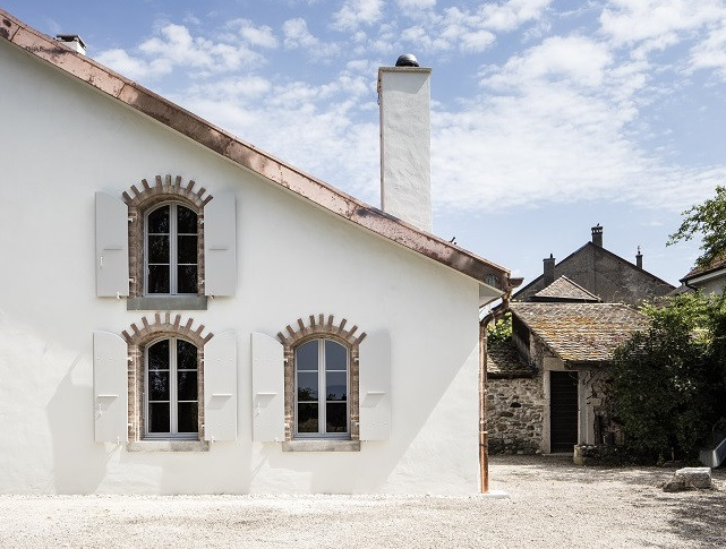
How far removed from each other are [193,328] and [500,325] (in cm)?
1081

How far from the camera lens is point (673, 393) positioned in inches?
481

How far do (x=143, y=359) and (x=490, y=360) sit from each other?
28.9 feet

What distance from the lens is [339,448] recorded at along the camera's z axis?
8484mm

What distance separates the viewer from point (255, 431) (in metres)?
8.38

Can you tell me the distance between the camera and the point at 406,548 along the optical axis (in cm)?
621

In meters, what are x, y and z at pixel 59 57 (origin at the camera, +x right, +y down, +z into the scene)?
(-3.88, -2.78, 8.32)

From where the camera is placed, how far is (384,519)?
7.27 metres

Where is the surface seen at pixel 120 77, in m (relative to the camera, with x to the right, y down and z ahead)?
(-3.10, -2.52, 8.32)

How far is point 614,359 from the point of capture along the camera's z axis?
13.0m

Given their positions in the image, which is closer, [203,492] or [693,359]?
[203,492]

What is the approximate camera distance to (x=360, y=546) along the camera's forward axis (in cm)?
627

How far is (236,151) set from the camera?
8.34m

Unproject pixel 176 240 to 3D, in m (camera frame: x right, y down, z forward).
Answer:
(-2.53, -0.46, 8.80)

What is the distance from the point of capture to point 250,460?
8473 mm

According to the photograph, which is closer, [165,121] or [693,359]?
[165,121]

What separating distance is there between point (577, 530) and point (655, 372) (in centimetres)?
637

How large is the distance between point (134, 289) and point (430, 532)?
4.78 metres

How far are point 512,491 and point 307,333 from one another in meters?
3.89

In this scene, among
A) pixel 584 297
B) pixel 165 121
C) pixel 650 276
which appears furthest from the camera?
pixel 650 276

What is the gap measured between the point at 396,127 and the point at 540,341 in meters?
6.65

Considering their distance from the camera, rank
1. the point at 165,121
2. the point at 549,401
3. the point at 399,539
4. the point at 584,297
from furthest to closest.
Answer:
the point at 584,297 → the point at 549,401 → the point at 165,121 → the point at 399,539

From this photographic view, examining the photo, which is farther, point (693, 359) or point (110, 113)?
point (693, 359)
